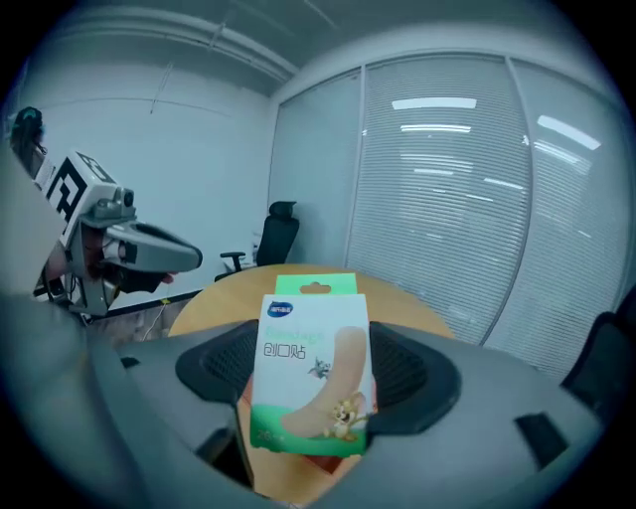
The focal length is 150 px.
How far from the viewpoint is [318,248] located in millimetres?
1313

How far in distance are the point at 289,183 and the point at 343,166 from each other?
0.626 metres

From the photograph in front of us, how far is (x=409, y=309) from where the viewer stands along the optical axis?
57.0 cm

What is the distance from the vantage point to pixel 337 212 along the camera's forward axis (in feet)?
3.746

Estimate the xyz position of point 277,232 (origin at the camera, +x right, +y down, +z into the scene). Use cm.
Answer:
(-36.4, -16.3, 134.1)

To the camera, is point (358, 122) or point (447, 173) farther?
point (358, 122)

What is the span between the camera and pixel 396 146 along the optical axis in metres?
0.775

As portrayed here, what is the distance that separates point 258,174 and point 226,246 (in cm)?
95.1

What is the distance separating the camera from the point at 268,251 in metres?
1.383

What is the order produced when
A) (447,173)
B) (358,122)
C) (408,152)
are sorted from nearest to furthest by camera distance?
(447,173) < (408,152) < (358,122)

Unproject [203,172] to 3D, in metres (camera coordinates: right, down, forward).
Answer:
(-1.186, -0.804, 1.233)

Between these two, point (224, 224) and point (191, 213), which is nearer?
point (191, 213)

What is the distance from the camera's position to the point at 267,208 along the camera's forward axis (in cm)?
179.1

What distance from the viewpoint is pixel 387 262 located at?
925mm

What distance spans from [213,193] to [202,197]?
0.124 metres

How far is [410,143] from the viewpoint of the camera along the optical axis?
71.2 centimetres

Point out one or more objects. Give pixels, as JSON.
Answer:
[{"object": "small package", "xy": [312, 369]}]

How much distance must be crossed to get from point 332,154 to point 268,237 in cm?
93.6
